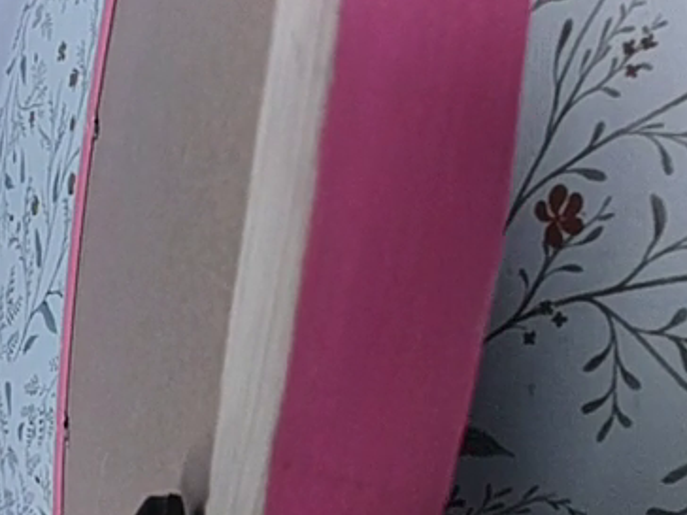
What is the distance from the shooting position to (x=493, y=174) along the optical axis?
0.205 feet

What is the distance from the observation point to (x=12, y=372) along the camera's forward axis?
478mm

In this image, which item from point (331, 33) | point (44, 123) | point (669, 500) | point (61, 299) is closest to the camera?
point (331, 33)

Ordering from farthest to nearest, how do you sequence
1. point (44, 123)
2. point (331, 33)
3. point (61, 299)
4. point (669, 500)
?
1. point (44, 123)
2. point (61, 299)
3. point (669, 500)
4. point (331, 33)

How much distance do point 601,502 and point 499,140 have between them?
0.130 metres

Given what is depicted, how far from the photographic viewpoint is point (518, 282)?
0.571ft

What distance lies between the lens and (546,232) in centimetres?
16.8

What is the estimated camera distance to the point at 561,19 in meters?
0.163

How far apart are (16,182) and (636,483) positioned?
494mm

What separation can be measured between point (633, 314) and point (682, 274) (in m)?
0.016

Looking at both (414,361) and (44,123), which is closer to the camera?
(414,361)

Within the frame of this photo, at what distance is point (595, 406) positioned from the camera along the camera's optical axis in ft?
0.514

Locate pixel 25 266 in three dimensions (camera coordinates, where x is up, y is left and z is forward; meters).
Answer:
(-0.011, 0.244, 0.454)

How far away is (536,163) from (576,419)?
69 millimetres

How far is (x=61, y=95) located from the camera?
41.4 cm

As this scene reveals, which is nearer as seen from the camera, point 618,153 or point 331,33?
point 331,33

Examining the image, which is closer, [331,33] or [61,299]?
[331,33]

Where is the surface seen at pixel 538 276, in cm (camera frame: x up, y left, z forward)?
(-0.6, -5.3, 17.0)

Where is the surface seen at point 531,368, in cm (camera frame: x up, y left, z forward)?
(-3.1, -5.1, 17.0)

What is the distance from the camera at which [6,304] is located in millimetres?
491

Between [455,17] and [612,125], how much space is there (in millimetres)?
112

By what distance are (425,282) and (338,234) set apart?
0.010 meters

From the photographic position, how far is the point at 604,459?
6.06 inches
